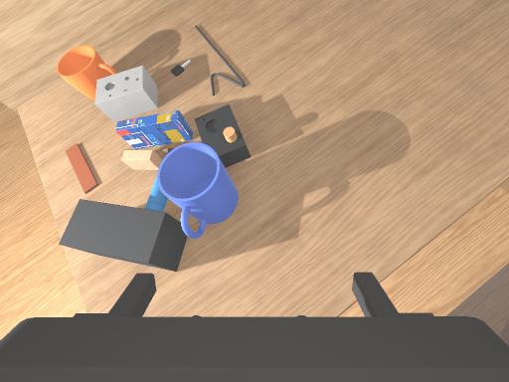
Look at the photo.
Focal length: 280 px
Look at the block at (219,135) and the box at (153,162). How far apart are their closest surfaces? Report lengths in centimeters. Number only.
8.8
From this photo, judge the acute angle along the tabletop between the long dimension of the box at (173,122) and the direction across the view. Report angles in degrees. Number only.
3
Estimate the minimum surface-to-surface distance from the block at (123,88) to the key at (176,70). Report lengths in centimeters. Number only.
4.4
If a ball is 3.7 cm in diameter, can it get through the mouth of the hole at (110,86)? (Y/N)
N
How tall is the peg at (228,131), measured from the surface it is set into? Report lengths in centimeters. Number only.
1.7
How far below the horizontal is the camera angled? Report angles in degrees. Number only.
64
